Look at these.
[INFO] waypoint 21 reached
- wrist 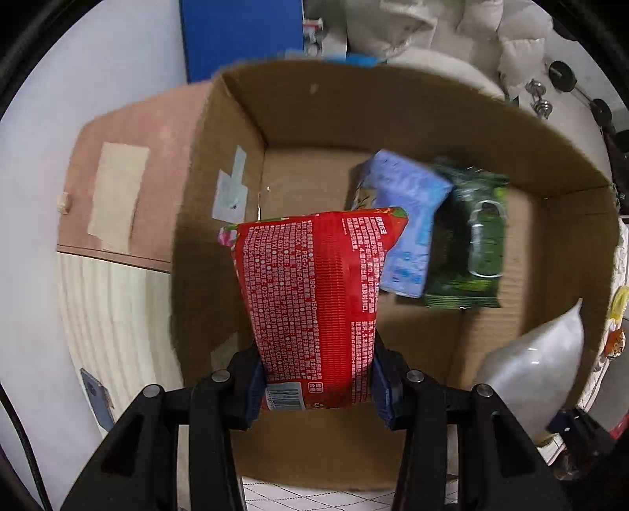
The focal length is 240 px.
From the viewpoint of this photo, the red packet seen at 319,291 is 3.3 in away.
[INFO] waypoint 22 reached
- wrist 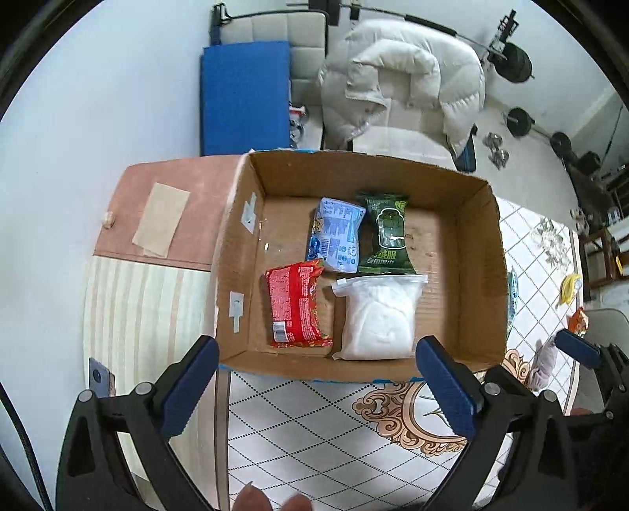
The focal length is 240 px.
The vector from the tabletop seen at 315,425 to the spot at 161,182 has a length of 20.3 in.
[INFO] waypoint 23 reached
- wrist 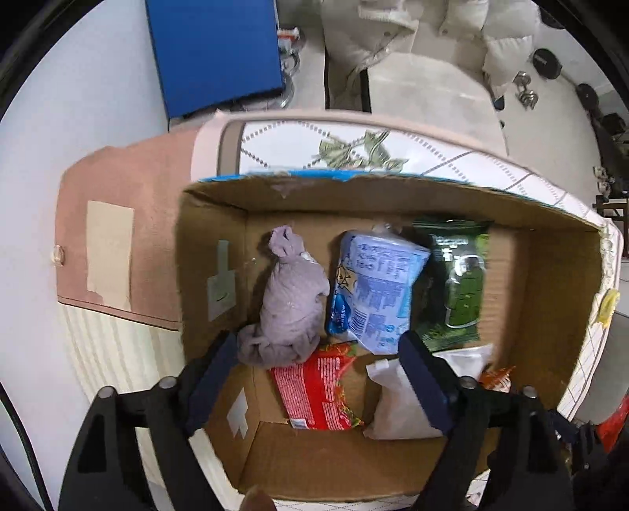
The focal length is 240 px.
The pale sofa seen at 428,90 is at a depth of 18.3 in.
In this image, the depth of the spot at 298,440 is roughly 8.4 in.
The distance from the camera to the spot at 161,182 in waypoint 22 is 15.3 in.
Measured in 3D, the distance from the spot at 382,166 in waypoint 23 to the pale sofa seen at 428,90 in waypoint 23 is 20.1 in.
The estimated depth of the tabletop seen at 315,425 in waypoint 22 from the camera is 11.8 in.
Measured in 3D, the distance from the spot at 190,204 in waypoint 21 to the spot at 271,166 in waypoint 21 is 3.8 in.
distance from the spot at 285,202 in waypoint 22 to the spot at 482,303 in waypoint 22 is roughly 13.1 in
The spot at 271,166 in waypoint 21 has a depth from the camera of 7.6 in.
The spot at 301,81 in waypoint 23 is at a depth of 18.3 in.
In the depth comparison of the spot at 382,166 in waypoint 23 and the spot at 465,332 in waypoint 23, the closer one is the spot at 465,332 in waypoint 23.
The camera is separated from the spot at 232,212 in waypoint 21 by 6.3 in.
